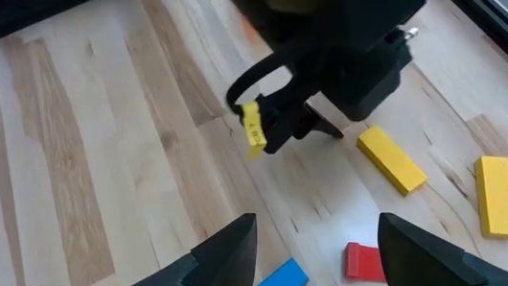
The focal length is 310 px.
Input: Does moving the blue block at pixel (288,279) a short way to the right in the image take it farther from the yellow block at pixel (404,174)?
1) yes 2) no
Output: 2)
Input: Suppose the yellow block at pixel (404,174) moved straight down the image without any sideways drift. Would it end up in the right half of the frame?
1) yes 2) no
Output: 1)
